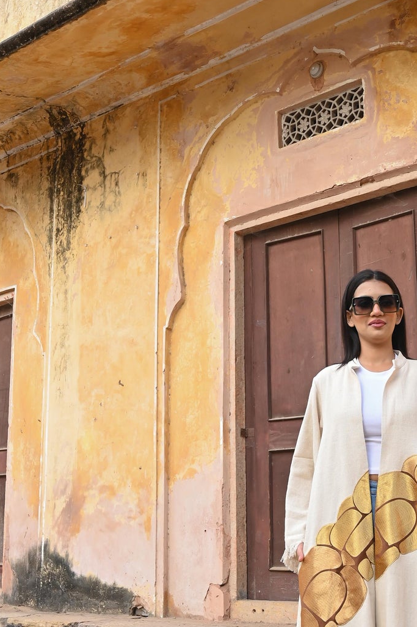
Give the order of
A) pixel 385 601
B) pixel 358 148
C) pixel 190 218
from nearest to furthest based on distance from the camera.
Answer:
pixel 385 601
pixel 358 148
pixel 190 218

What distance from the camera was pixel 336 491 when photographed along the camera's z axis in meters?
2.60

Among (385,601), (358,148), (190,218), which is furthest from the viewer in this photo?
(190,218)

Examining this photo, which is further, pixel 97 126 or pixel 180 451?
pixel 97 126

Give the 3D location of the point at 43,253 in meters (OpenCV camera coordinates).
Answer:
(-1.17, -0.43, 6.90)

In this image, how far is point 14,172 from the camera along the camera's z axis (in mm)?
7325

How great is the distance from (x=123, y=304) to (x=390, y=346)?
3.56 meters

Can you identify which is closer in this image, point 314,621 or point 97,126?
point 314,621

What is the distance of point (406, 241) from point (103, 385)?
2.31 metres

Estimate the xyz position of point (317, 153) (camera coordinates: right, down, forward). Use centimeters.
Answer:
(60, -87, 520)

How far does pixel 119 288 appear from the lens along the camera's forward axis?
244 inches

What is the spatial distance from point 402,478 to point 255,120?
11.3ft

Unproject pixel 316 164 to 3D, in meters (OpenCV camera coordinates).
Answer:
(0.59, -0.81, 5.19)

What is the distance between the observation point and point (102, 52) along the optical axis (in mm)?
5915

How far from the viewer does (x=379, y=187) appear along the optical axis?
4.89m

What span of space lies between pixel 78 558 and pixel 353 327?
380 cm

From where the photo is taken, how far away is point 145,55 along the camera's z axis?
591 cm

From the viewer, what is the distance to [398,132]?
481 cm

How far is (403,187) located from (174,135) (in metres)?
1.79

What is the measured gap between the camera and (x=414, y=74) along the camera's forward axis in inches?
189

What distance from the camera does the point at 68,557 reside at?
6.11 metres

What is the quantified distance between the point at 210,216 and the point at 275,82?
875 mm

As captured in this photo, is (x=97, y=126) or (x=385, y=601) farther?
(x=97, y=126)
